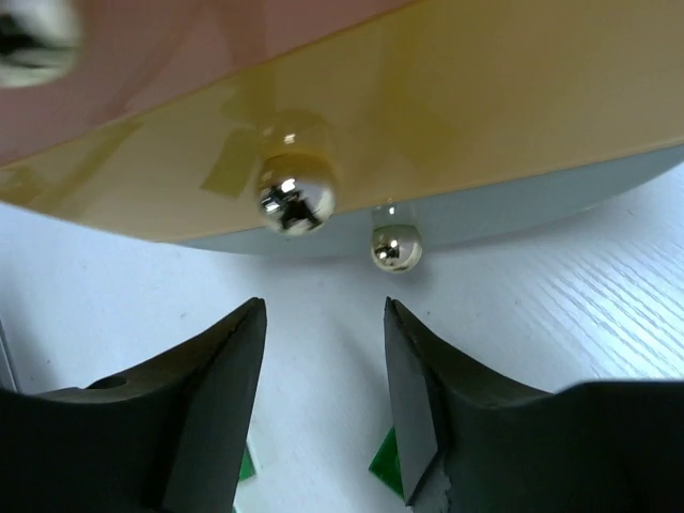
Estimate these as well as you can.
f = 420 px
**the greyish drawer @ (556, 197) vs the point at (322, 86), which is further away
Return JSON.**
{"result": "greyish drawer @ (556, 197)"}

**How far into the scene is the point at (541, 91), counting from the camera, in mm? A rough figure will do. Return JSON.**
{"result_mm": 93}

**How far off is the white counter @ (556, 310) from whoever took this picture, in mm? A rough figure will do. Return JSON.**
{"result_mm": 201}

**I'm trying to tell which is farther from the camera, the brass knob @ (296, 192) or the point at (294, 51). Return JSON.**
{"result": "brass knob @ (296, 192)"}

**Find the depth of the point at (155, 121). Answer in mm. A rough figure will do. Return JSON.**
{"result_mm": 105}

